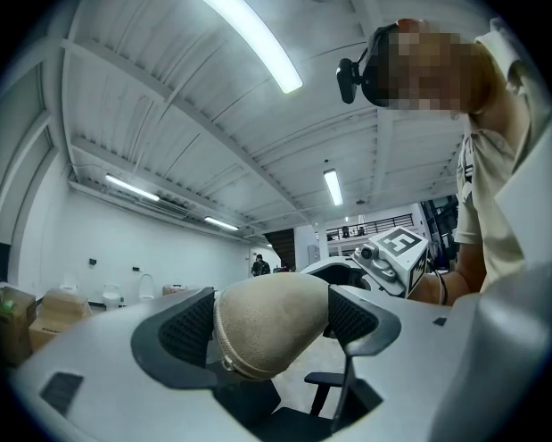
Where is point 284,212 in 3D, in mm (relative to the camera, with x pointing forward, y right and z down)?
(3877, 258, -258)

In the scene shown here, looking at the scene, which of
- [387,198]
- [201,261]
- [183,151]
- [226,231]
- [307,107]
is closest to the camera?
[307,107]

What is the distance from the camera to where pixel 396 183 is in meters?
2.486

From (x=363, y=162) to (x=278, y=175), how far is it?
1559 mm

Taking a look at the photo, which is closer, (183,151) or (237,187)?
(183,151)

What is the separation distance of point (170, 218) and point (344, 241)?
930.9 centimetres

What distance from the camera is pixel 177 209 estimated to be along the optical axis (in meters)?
3.050

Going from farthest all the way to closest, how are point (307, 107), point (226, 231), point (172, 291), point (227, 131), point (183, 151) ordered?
point (226, 231) > point (172, 291) > point (183, 151) > point (227, 131) > point (307, 107)

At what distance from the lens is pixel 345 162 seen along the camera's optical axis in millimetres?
2071

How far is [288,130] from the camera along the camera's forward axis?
1580 mm

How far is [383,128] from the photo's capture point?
1.257m

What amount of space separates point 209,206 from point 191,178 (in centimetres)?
89.7

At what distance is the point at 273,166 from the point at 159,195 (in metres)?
2.921

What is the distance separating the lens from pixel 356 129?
4.800 ft

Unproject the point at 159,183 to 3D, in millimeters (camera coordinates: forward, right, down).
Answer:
(2104, -2299, -746)

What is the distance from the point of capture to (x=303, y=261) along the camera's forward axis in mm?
4411

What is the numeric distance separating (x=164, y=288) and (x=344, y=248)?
9.577 m

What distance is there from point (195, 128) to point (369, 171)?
2.926m

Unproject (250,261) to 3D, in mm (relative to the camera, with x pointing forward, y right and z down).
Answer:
(5444, -1077, 1683)

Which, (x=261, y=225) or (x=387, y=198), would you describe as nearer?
(x=387, y=198)

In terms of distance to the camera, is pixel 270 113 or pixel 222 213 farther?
pixel 222 213

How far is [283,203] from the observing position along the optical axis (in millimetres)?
3404

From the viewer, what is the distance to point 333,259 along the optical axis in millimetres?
235
